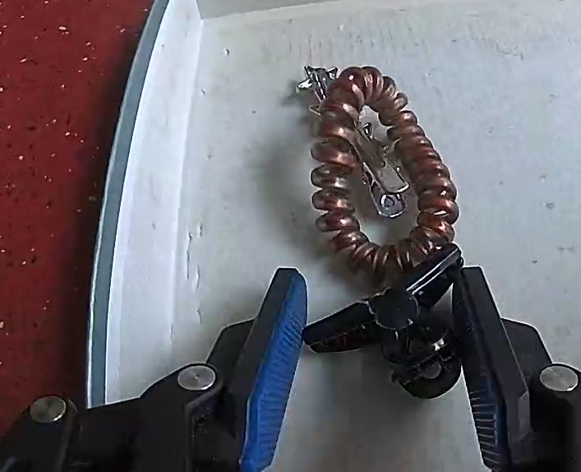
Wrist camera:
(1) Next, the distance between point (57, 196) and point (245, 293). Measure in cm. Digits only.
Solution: 9
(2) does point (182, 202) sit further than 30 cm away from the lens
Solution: no
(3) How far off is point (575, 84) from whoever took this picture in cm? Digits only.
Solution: 15
